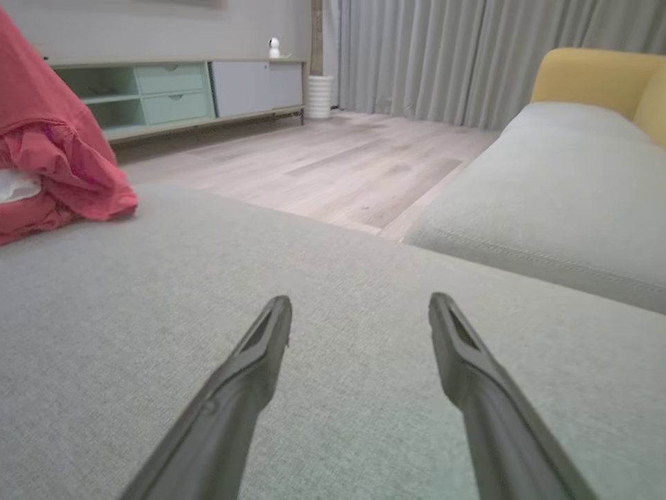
depth from camera for the garment at (29, 132)
[mm] Number only. 345
Let me know the depth of the cushion at (119, 313). [mm] Number only. 250
Which one is less deep in the scene, the spot at pixel (345, 358) or the spot at pixel (207, 238)? spot at pixel (345, 358)
Between the spot at pixel (661, 258) and the garment at (29, 132), how far is it? [mm] Number only. 715
Range to the spot at pixel (264, 44)? [mm] Number only. 2935
how far apart the cushion at (119, 313) and the spot at pixel (264, 44)
[mm] Number only. 3210
Compared with the spot at pixel (42, 403), is the spot at pixel (634, 107) farther from the camera? (Y/N) Y
Tell me if the spot at pixel (661, 258) is nearer to the camera than 600 mm. (Y/N) Y
